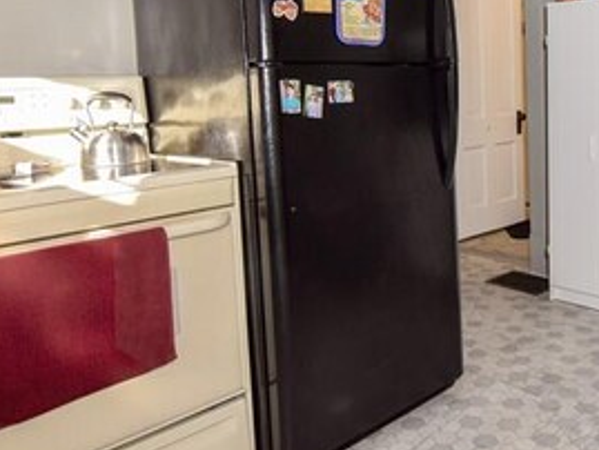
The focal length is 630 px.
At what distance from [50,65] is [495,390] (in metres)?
1.94

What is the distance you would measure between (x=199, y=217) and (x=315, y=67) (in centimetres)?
52

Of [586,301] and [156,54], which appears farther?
[586,301]

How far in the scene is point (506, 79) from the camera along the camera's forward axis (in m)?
4.50

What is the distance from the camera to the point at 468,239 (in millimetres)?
4574

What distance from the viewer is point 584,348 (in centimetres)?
261

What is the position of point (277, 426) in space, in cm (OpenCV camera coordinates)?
(-4, 57, 198)

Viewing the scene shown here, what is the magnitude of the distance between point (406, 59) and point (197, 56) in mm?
658

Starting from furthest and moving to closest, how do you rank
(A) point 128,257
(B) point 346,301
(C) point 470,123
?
(C) point 470,123, (B) point 346,301, (A) point 128,257

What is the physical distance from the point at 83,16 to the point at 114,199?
90 centimetres

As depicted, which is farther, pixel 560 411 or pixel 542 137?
pixel 542 137

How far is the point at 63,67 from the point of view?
227 cm

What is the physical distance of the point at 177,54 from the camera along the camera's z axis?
6.88ft

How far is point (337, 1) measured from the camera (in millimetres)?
1838

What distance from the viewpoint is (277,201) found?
1.82 m

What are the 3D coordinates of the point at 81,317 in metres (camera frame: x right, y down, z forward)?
(-0.48, 0.20, 1.67)

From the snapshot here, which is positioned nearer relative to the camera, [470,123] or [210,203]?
[210,203]

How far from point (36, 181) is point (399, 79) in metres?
1.09

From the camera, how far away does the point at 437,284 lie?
2.28m

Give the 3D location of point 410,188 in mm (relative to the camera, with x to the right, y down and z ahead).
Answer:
(383, -125, 2121)

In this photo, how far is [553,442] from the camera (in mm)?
2024

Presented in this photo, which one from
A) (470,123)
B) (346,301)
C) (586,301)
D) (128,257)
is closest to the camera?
(128,257)

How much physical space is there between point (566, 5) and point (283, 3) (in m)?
1.69
